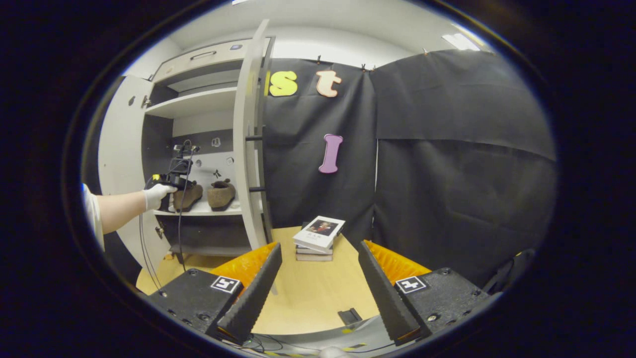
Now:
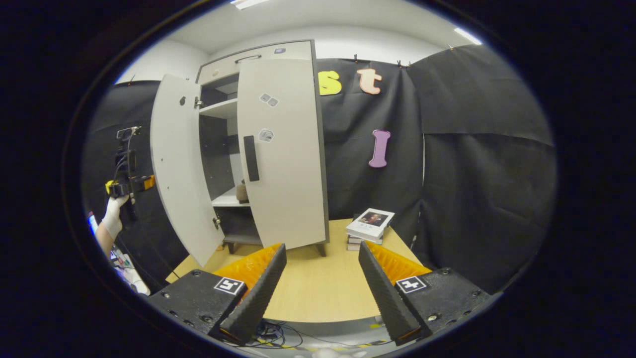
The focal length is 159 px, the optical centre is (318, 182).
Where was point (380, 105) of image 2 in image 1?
[336, 108]
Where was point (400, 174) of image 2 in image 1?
[352, 180]
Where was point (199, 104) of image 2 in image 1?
[147, 103]
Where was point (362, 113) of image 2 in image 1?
[316, 116]
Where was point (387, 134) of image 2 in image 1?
[339, 139]
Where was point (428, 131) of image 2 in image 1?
[382, 136]
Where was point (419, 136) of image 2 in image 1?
[373, 142]
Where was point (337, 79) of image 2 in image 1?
[293, 80]
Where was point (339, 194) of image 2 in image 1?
[286, 200]
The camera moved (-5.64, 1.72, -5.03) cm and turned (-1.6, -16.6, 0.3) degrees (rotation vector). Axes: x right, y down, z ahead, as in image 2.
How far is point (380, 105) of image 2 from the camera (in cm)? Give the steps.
Match in image 1: (336, 108)
Lens distortion: too large to triangulate
Estimated depth: about 98.5 cm
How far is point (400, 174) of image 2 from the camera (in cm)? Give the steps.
Match in image 1: (352, 180)
Lens distortion: too large to triangulate
Estimated depth: about 108.6 cm
